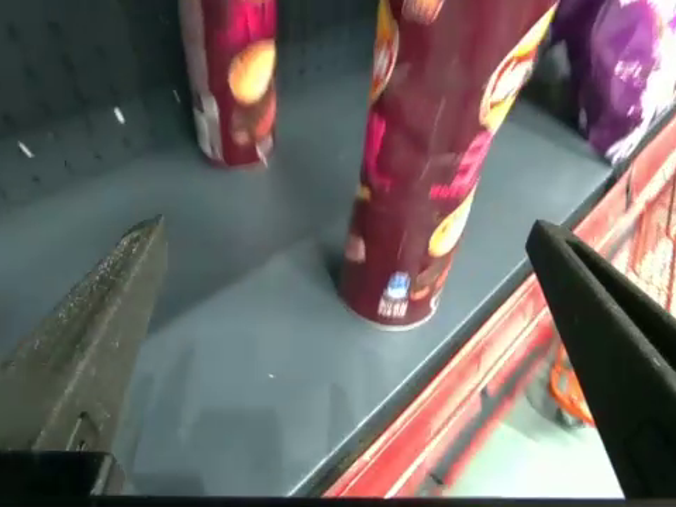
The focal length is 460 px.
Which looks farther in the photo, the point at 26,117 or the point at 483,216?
the point at 483,216

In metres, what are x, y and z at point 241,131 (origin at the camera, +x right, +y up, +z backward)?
(-0.073, 0.092, -0.340)

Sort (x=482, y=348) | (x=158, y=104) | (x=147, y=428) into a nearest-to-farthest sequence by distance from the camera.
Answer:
(x=147, y=428), (x=482, y=348), (x=158, y=104)

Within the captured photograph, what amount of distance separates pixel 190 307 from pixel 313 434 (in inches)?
4.15

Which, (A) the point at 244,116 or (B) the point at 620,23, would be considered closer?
(A) the point at 244,116

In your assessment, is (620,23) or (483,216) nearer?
(483,216)

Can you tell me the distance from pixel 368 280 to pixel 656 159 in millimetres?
415

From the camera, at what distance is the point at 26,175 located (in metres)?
0.308

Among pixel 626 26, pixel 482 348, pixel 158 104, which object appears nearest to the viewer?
pixel 482 348

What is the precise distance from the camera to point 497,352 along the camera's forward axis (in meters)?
0.309

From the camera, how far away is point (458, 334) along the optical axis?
281mm

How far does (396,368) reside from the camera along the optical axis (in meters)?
0.259

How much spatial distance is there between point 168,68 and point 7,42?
11.0 centimetres

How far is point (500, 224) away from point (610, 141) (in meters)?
0.195

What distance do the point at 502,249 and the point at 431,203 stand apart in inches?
5.27

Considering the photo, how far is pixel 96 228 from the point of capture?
11.95 inches

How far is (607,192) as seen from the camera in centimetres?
42.8

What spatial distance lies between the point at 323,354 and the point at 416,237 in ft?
0.278

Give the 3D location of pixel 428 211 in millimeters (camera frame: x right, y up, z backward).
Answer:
(45, 21, -228)

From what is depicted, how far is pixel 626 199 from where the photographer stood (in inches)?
17.83

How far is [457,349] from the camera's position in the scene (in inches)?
10.85

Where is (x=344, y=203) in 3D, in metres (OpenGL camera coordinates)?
(0.005, 0.038, -0.350)

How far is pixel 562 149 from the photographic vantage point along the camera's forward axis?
0.450 metres
